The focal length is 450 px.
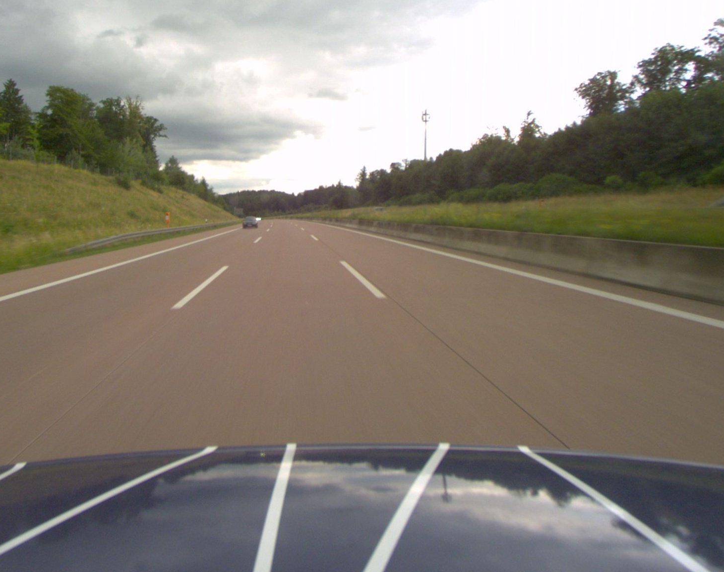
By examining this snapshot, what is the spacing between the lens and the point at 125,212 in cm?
3929

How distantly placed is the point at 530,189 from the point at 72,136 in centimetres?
7241

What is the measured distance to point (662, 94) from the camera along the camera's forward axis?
61.3 m

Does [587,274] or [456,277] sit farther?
[456,277]

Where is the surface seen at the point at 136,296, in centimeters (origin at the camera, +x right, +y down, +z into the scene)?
(-487, 24, 915)

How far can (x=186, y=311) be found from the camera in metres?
7.68

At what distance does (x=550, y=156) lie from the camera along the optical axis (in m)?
72.7

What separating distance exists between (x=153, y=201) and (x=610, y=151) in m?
59.7

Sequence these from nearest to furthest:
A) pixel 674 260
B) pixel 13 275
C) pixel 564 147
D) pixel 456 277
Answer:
pixel 674 260, pixel 456 277, pixel 13 275, pixel 564 147

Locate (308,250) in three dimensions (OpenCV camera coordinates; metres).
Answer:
(-2.48, -1.60, 19.55)

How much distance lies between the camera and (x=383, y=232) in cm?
3017

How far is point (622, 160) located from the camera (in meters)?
56.3

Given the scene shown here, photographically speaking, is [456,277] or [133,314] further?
[456,277]

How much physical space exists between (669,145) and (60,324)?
202 ft

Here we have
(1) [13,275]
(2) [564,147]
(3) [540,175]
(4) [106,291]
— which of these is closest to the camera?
(4) [106,291]

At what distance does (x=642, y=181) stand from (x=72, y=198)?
187 ft

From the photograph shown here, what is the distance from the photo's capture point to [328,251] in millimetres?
18844

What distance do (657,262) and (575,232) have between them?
8.73ft

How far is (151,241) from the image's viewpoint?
88.7 ft

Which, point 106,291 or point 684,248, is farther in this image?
point 106,291

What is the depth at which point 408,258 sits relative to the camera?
609 inches

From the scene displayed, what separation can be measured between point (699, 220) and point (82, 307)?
12170 millimetres

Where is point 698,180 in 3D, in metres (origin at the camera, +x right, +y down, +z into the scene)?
(34.12, -11.38, 51.75)
